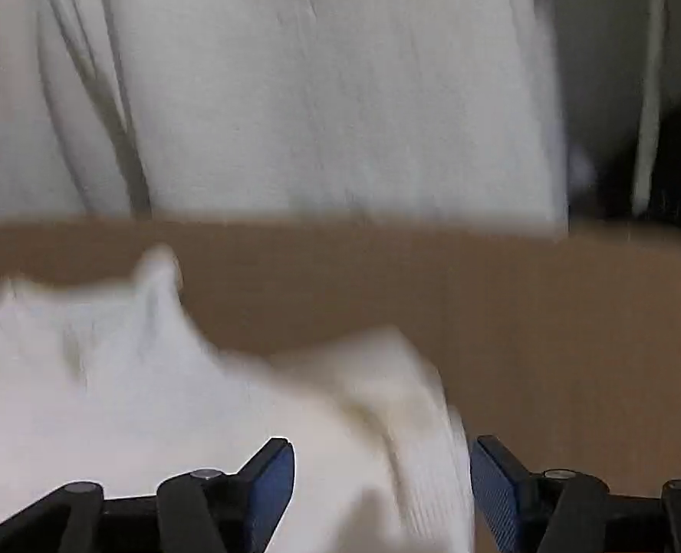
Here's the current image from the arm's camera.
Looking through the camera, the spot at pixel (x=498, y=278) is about 38.4cm away.
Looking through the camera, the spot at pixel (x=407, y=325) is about 35.4cm away.
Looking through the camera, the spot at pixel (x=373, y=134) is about 61.6cm away.
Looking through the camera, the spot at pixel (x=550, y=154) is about 64.0cm away.
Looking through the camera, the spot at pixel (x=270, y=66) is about 60.6cm away.
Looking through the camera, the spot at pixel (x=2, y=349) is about 35.8cm away.
